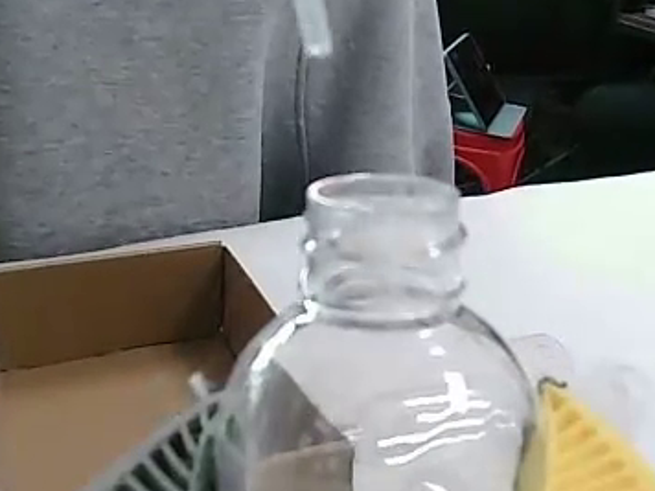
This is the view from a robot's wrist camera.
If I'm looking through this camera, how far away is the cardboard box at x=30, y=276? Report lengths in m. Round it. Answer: 0.37 m
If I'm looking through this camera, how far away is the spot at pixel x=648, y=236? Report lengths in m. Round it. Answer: 0.56 m
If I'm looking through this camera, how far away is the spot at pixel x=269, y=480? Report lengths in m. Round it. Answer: 0.10 m
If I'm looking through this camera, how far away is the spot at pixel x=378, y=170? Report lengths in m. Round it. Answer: 0.58 m
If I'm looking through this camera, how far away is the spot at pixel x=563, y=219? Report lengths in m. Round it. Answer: 0.58 m
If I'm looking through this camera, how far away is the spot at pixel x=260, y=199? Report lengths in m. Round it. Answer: 0.57 m
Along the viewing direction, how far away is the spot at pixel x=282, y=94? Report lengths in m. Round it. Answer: 0.55 m
